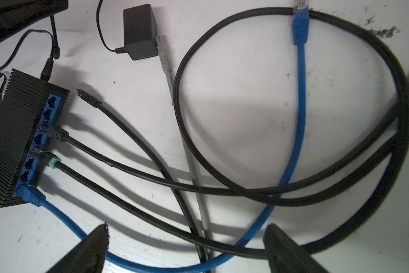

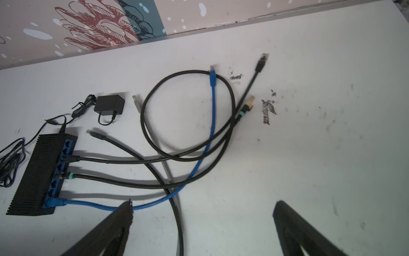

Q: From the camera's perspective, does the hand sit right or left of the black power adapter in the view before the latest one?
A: right
